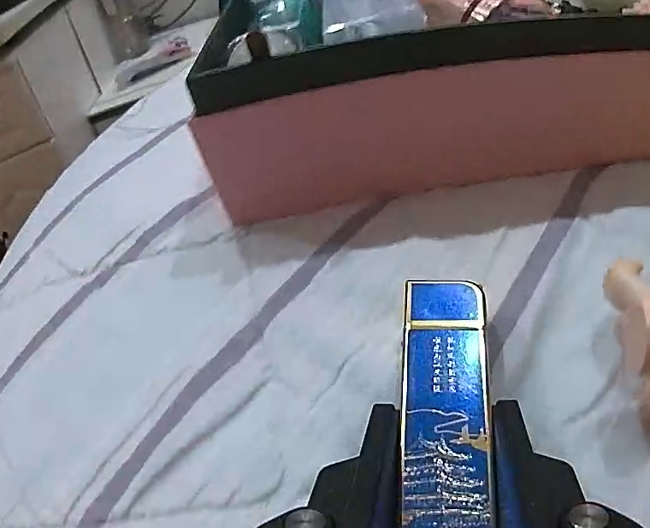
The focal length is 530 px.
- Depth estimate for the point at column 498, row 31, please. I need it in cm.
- 13.8 centimetres
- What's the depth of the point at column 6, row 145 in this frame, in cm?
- 89.7 centimetres
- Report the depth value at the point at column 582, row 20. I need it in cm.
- 13.3 centimetres
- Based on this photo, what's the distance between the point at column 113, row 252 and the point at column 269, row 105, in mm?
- 85 millimetres
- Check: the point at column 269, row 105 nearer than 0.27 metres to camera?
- yes
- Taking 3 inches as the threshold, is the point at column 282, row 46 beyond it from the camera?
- yes
